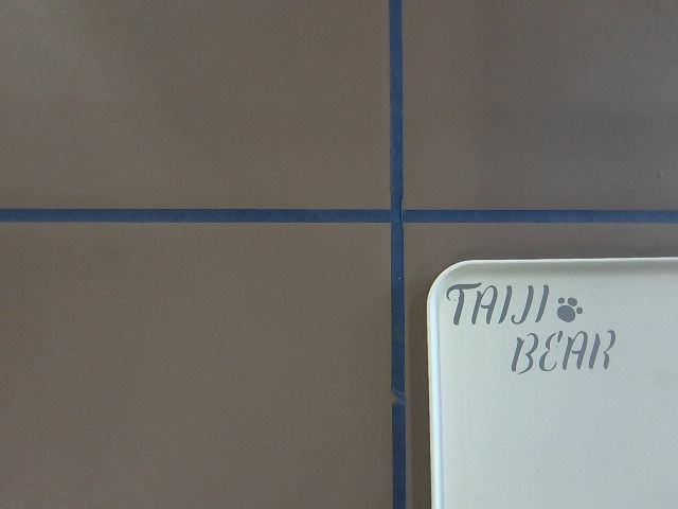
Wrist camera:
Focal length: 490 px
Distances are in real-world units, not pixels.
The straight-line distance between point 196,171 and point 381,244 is 14.9 cm.
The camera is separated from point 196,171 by 36.8 cm.
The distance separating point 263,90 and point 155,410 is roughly 25.1 cm.
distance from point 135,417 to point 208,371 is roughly 6.2 cm
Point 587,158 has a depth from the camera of 38.1 cm.
